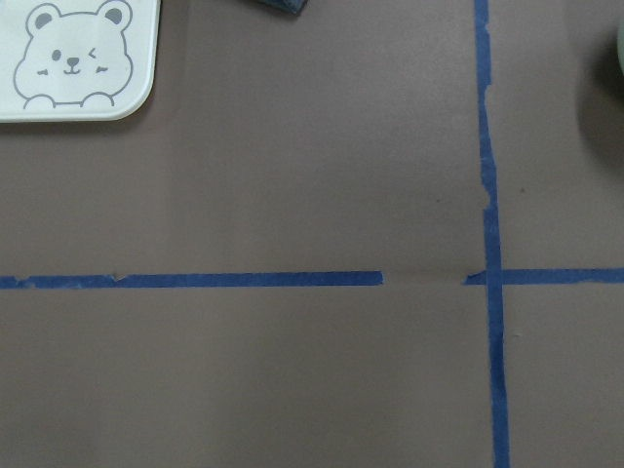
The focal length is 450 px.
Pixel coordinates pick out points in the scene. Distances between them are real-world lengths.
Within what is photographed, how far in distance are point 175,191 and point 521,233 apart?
0.244 m

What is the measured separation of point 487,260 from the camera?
0.298m

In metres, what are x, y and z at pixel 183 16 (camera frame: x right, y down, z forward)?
(-0.101, -0.169, 0.351)

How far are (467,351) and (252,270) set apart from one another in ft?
0.507

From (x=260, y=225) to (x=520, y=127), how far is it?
19.1cm

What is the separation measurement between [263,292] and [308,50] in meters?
0.180

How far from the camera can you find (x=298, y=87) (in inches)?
13.04

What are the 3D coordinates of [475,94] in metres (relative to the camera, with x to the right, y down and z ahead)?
(0.112, -0.096, 0.313)

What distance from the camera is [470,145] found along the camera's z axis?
30.9 cm

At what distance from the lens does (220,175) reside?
0.331 meters

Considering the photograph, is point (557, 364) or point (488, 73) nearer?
point (557, 364)

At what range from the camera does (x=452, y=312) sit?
297 millimetres

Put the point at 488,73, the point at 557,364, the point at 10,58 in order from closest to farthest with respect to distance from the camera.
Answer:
the point at 557,364 < the point at 488,73 < the point at 10,58

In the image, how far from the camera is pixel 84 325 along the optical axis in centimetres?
33.1

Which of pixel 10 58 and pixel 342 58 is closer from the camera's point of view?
pixel 342 58

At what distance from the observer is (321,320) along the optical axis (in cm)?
30.9

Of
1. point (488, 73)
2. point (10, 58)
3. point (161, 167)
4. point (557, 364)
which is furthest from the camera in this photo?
point (10, 58)

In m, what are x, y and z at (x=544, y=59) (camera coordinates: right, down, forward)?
(0.159, -0.119, 0.309)

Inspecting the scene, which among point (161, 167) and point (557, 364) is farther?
point (161, 167)

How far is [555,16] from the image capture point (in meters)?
0.312

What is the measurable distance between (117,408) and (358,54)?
0.308m

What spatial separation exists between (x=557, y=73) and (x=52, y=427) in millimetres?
435

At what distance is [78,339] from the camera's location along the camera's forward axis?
0.331 m
